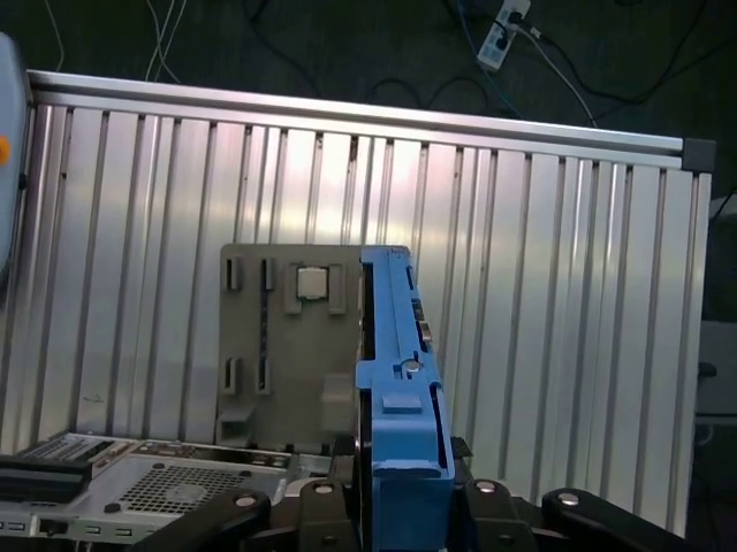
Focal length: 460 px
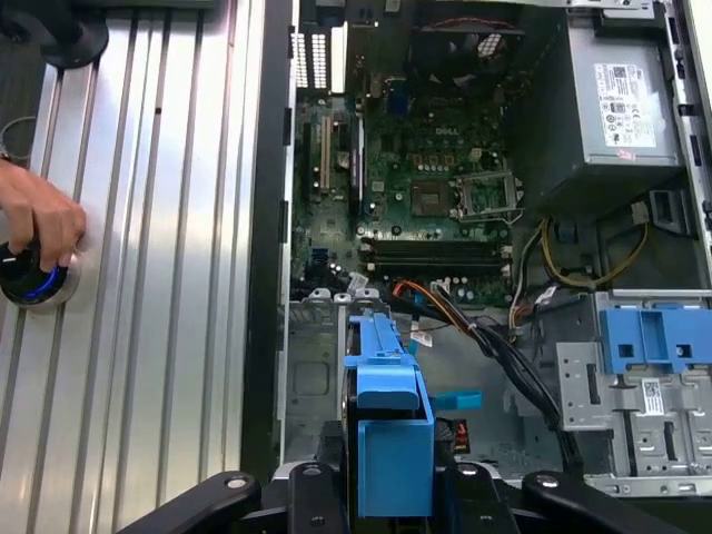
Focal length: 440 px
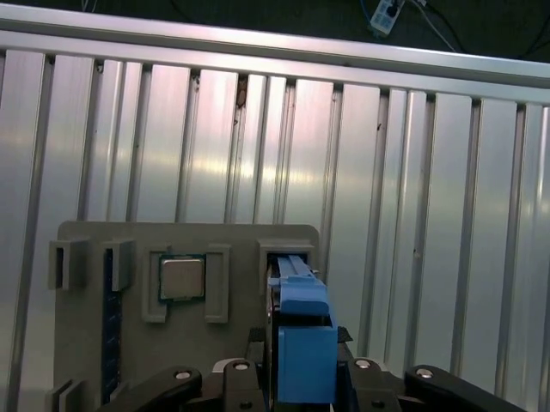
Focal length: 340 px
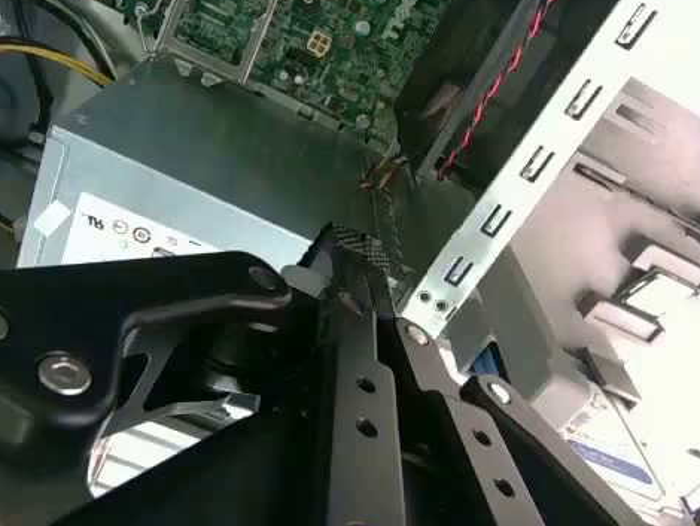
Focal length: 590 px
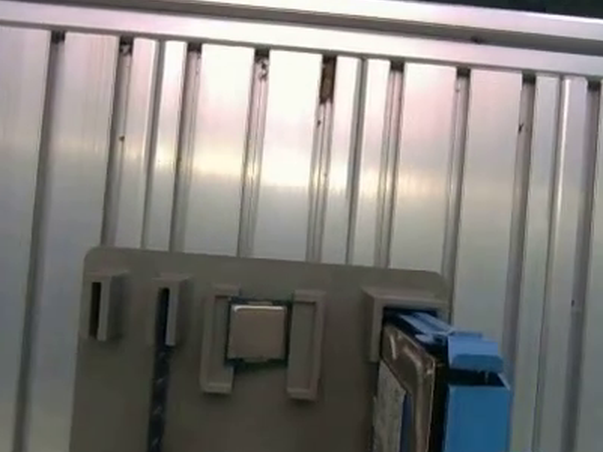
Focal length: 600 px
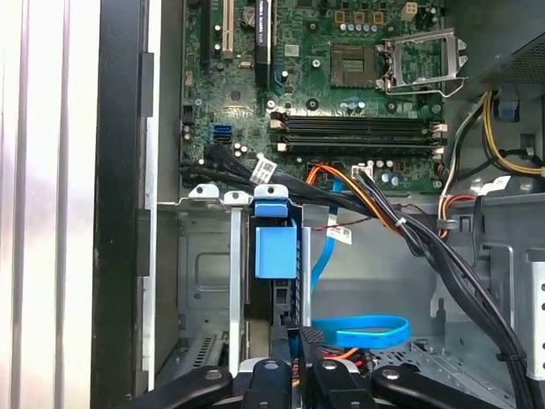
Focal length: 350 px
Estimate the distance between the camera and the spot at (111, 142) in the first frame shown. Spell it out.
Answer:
Twenty inches
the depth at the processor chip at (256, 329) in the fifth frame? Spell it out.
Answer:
Thirteen inches
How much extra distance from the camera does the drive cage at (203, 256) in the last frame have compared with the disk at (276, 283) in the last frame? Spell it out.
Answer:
Six inches
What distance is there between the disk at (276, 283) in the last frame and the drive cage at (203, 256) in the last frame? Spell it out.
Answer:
Six inches
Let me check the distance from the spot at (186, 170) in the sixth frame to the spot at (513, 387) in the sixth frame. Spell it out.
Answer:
Eleven inches
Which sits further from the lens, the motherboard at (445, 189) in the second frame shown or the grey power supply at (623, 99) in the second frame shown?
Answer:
The motherboard
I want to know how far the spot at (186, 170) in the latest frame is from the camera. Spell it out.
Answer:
Eleven inches
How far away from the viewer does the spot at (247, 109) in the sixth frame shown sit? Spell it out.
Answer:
Thirteen inches
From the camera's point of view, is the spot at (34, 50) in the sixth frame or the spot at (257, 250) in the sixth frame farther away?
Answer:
The spot at (34, 50) in the sixth frame
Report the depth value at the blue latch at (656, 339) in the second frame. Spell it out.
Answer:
Twelve inches
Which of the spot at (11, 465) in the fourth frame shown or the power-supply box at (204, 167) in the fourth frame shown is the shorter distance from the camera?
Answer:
The spot at (11, 465) in the fourth frame shown
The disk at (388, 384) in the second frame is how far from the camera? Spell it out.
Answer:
Five inches
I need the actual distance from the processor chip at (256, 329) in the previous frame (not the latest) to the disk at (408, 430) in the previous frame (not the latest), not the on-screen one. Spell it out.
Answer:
Five inches
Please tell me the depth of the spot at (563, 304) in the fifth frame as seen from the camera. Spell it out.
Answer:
Fourteen inches
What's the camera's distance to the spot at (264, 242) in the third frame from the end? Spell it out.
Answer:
Nine inches
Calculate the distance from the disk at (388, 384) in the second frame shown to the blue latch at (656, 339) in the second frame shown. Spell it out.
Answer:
Eleven inches
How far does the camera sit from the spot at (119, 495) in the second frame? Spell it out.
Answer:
Seventeen inches
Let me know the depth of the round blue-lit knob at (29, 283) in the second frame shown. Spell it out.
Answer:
Seventeen inches
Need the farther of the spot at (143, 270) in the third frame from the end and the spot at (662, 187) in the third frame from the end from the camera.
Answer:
The spot at (662, 187) in the third frame from the end
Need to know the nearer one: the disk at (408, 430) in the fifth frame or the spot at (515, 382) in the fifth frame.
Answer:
The disk at (408, 430) in the fifth frame
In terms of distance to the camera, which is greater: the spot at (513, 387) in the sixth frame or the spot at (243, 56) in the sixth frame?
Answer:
The spot at (243, 56) in the sixth frame
